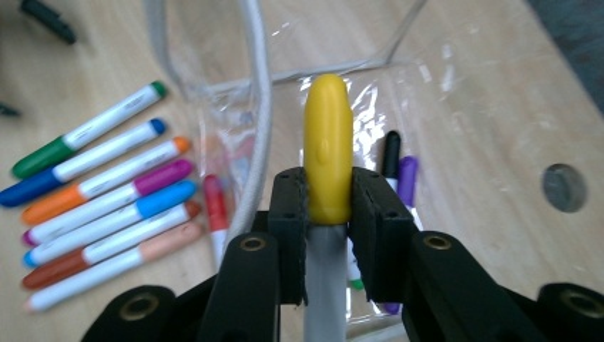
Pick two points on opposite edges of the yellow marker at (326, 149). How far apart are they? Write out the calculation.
Real size ≈ 1.6 cm
Opposite edges: (304, 149), (351, 149)
Size in pixels = 351 - 304 = 47 px
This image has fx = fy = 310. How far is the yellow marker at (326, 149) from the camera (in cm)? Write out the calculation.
Distance from the camera = focal length * real size / size in pixels = 310 * 1.6 / 47 = 10.6 cm
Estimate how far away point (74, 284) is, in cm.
23.0
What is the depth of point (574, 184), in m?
0.31
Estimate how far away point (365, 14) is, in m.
0.32
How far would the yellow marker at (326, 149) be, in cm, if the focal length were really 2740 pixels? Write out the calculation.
Distance from the camera = focal length * real size / size in pixels = 2740 * 1.6 / 47 = 93.3 cm
